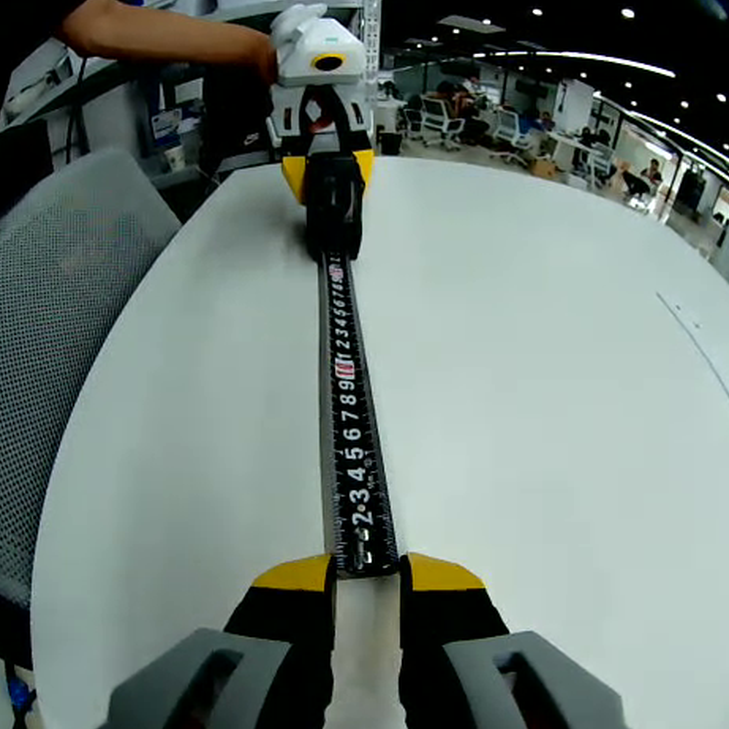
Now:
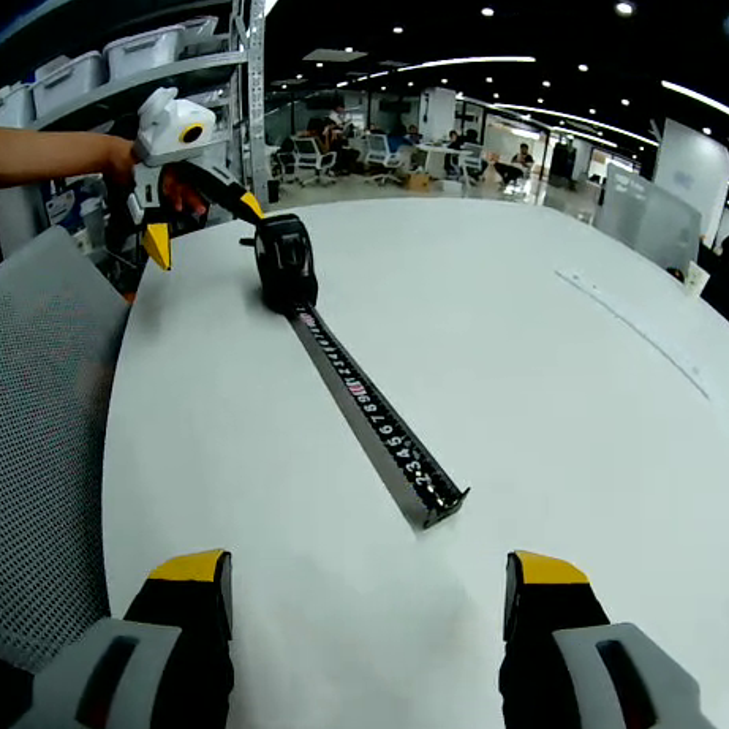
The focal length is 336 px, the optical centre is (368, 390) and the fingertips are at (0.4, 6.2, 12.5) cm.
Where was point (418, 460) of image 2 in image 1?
[365, 468]
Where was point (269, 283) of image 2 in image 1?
[311, 225]
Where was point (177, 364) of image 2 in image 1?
[189, 296]
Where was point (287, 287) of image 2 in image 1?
[325, 232]
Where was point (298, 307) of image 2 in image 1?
[332, 257]
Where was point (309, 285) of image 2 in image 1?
[351, 234]
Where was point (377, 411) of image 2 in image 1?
[353, 404]
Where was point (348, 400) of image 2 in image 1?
[328, 379]
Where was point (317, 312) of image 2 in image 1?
[350, 267]
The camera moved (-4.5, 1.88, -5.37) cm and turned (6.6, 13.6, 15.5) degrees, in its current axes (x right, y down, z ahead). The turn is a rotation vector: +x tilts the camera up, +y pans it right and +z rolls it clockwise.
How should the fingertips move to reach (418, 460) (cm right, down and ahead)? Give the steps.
In image 1: (365, 468)
Lens distortion: small
Without the rotation = (365, 468) rotated by (-6.6, -13.6, -15.5) degrees = (311, 521)
Disparity in x = 311 - 418 = -107 px
Pixels from centre = 311 - 368 = -57 px
Depth = (focal length * move right - pixels from centre * move ahead) / disparity = (336 * (-4.5) - (-57) * (-5.37)) / (-107) = (-1512 - 306.09) / (-107) = -1818.09 / (-107) = 17.0 cm
Right of the camera = (x - centre x) * depth / focal length = (418 - 368) * 17.0 / 336 = 2.5 cm
Down from the camera = (y - centre y) * depth / focal length = (460 - 390) * 17.0 / 336 = 3.5 cm
From the fingertips = (right, down, depth) - fingertips = (2.5, 3.5, 17.0) - (0.4, 6.2, 12.5) = (2.1, -2.7, 4.5) cm
Is that point where the fingertips would close? no
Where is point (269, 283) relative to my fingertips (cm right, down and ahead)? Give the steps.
In image 1: (311, 225)
Lens distortion: large, but it mostly cancels out here
Without the rotation = (311, 225) rotated by (-6.6, -13.6, -15.5) degrees = (190, 291)
Disparity in x = 190 - 269 = -79 px
Pixels from centre = 190 - 368 = -178 px
Depth = (focal length * move right - pixels from centre * move ahead) / disparity = (336 * (-4.5) - (-178) * (-5.37)) / (-79) = (-1512 - 955.86) / (-79) = -2467.86 / (-79) = 31.2 cm
Right of the camera: about -9.9 cm
Down from the camera: about -10.7 cm
From the fingertips = (right, down, depth) - fingertips = (-9.9, -10.7, 31.2) - (0.4, 6.2, 12.5) = (-10.3, -16.9, 18.7) cm
Is that point where the fingertips would close? no
